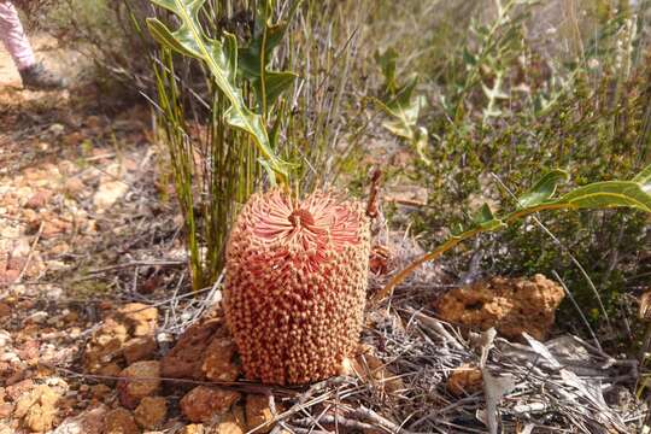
If I'm looking through this camera, how far away is the orange rock at 504,305 in m?
Answer:
0.472
What's the physical length of the orange rock at 504,305 in m?
Answer:
0.080
